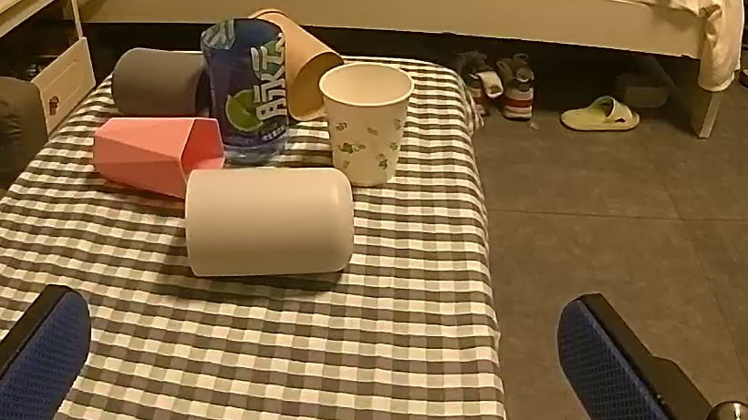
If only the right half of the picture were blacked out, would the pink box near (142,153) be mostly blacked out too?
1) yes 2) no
2

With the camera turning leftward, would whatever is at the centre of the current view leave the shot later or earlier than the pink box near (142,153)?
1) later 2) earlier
2

